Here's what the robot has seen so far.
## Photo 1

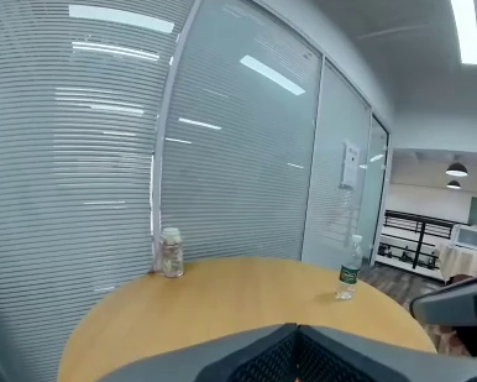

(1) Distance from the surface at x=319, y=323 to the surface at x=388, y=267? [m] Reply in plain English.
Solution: 3.19 m or so.
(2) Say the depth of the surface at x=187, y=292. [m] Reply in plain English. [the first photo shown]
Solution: 0.56 m from the camera.
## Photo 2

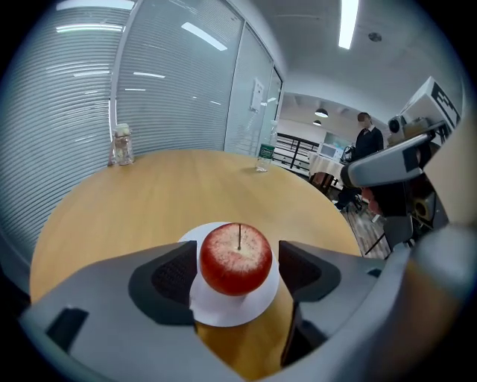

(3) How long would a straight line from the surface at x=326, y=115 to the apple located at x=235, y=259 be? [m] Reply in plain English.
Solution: It's about 5.34 m.
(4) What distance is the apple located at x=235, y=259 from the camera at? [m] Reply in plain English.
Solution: That's 0.07 m.
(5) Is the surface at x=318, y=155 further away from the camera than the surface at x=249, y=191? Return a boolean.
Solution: True
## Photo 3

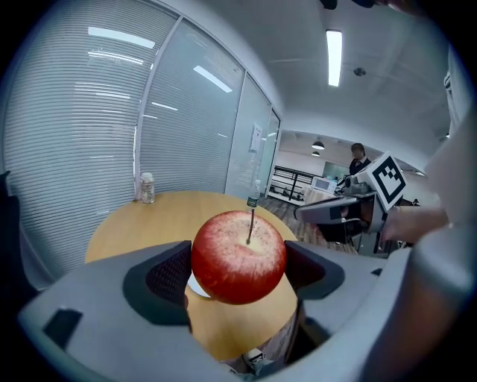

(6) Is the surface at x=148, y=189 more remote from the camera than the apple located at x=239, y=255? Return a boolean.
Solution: True
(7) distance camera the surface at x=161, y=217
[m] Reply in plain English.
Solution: 0.49 m.
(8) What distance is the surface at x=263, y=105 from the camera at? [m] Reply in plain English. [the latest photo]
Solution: Roughly 1.81 m.
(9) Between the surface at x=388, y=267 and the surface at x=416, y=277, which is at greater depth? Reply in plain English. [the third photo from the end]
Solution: That would be the surface at x=388, y=267.
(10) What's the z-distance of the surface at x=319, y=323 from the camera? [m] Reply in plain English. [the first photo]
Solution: Roughly 0.37 m.
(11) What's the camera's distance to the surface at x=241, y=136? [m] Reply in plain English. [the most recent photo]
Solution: Close to 1.55 m.
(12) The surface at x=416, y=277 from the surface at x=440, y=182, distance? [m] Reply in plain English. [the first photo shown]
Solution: My estimate is 2.82 m.
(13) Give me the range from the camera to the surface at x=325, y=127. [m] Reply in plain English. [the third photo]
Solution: The surface at x=325, y=127 sits about 2.41 m away.
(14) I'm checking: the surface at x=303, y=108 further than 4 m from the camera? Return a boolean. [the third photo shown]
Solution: False
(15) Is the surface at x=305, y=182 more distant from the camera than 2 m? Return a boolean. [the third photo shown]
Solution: True
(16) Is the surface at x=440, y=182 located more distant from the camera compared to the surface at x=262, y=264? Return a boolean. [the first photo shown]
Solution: True
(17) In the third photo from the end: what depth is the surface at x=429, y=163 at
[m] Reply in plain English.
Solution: Somewhere near 3.10 m.
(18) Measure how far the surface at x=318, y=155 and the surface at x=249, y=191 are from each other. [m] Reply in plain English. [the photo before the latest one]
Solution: approx 2.21 m
